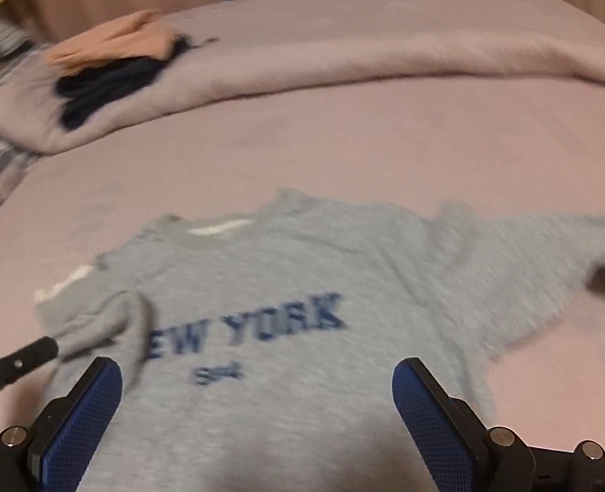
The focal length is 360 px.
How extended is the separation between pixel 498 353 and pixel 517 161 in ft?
0.852

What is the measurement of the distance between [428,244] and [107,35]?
2.407ft

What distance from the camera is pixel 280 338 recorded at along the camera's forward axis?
0.959 ft

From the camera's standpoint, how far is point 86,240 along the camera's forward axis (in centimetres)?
45.3

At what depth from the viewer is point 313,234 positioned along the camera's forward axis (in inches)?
14.03

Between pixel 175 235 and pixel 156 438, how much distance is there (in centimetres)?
22.9

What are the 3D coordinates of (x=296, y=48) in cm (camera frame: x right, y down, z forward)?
(-0.2, -35.1, 57.9)

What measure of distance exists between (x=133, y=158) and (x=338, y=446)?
0.564 metres

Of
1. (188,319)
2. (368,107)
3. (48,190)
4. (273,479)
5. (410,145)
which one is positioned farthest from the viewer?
(48,190)

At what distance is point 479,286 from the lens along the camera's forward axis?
0.289 meters

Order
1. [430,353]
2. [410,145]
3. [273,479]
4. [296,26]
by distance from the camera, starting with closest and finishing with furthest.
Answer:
1. [273,479]
2. [430,353]
3. [410,145]
4. [296,26]

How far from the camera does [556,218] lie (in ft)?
1.038

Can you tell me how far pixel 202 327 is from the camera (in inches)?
12.37

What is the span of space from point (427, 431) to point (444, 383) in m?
0.169

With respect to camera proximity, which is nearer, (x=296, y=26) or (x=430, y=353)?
(x=430, y=353)

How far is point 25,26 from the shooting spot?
1.020 metres

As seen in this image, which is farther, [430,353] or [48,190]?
[48,190]

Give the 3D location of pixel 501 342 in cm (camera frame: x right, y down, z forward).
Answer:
(15.8, 7.3, 24.8)

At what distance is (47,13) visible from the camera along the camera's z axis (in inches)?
40.22

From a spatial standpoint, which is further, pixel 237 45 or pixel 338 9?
pixel 338 9

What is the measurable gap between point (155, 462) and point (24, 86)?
96.7cm

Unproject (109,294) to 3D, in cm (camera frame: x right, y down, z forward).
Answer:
(-21.0, 5.3, 35.4)

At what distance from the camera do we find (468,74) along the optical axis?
1.788ft
